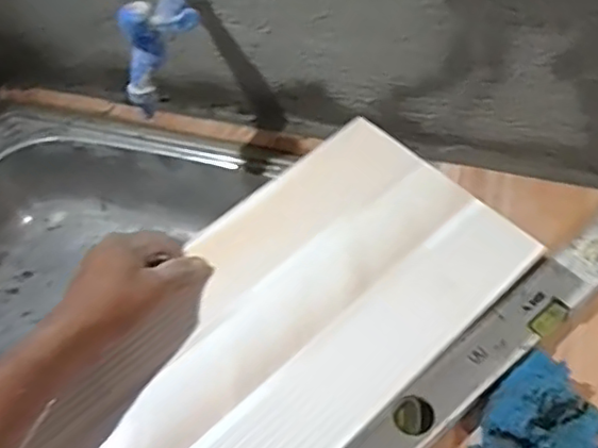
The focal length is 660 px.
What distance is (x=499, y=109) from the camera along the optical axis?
2.344 feet

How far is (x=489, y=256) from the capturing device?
575 millimetres

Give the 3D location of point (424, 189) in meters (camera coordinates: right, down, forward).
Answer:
(0.120, -0.033, 0.629)

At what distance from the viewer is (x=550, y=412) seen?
0.537 meters

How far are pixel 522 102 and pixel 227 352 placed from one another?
0.415m

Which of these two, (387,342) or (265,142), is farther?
(265,142)

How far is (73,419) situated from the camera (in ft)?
1.730

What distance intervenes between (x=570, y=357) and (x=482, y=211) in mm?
157

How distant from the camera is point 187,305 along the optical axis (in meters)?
0.572

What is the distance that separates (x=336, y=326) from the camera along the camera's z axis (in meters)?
0.553

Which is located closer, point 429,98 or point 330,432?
point 330,432

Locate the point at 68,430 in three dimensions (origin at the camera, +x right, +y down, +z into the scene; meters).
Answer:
(-0.176, 0.159, 0.521)

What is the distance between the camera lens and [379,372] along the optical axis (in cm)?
52.4

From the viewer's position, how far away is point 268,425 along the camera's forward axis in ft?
1.660

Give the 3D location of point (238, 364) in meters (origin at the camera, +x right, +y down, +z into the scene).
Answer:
(-0.048, 0.113, 0.536)

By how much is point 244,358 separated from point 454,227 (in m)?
0.223

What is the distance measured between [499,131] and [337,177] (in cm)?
22.2

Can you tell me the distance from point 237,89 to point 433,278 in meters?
0.382

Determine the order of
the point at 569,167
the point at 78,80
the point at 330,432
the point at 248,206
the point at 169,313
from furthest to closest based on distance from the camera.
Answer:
the point at 78,80
the point at 569,167
the point at 248,206
the point at 169,313
the point at 330,432

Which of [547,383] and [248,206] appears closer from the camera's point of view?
[547,383]

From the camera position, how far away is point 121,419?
521 mm

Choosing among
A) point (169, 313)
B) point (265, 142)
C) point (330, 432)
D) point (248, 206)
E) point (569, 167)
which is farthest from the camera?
point (265, 142)

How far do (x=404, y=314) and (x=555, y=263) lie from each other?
18.0cm
